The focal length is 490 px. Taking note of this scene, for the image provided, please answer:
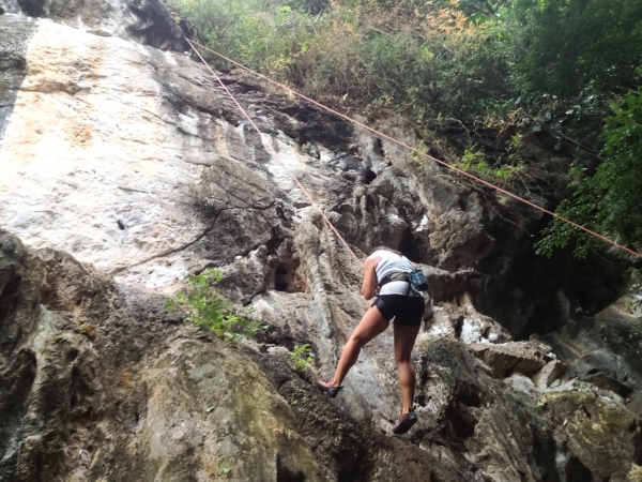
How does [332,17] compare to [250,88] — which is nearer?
[250,88]

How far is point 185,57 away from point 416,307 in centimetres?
854

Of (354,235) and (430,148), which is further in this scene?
(430,148)

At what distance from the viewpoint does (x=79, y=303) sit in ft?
13.6

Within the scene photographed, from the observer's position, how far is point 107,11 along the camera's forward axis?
9422mm

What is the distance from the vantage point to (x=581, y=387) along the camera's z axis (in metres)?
6.39

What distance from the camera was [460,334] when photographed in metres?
7.48

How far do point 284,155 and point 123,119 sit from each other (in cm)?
278

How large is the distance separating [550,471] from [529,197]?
6022 mm

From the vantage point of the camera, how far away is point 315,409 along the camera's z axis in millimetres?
3879

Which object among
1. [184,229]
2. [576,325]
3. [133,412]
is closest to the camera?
[133,412]

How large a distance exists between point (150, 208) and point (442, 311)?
4.48m

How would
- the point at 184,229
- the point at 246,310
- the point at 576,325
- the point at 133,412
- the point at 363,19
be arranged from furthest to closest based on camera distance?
1. the point at 363,19
2. the point at 576,325
3. the point at 184,229
4. the point at 246,310
5. the point at 133,412

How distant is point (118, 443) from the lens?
3.26 m

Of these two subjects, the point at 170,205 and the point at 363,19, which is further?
the point at 363,19

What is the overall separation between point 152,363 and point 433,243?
6.05 metres

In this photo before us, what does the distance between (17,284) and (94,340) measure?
2.29 feet

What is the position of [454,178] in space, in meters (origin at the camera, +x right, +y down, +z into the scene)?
(2.57, -1.21, 9.39)

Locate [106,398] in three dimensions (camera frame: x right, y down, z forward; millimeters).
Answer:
(-1549, 1140, 3518)

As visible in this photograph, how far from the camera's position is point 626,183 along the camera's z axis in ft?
22.1

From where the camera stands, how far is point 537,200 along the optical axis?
32.1 feet

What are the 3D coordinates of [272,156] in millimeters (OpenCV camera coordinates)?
(-856, -1476, 8562)

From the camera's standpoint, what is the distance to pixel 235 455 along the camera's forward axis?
9.91ft
